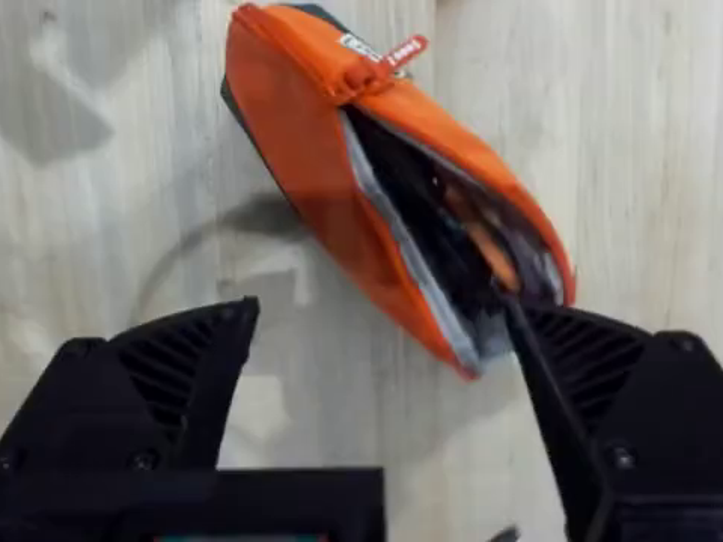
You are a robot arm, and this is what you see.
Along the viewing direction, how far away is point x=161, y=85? 32.5 centimetres
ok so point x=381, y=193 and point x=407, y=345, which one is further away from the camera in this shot point x=407, y=345
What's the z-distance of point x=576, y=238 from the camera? 35.4 centimetres
